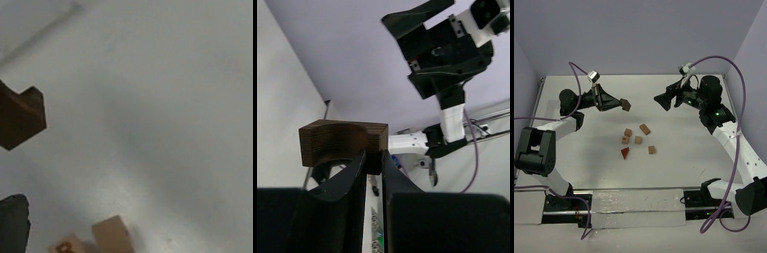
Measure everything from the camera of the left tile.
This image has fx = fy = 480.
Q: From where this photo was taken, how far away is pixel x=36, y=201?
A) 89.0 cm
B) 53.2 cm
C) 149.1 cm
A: B
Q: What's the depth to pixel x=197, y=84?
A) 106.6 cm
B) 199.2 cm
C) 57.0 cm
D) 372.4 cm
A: C
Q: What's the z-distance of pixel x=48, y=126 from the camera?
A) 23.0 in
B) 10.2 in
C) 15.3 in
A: A
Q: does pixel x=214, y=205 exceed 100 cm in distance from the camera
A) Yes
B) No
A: B
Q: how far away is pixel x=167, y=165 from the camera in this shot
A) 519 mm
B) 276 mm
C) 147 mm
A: A
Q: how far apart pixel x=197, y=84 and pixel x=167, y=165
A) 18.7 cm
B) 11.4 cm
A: B
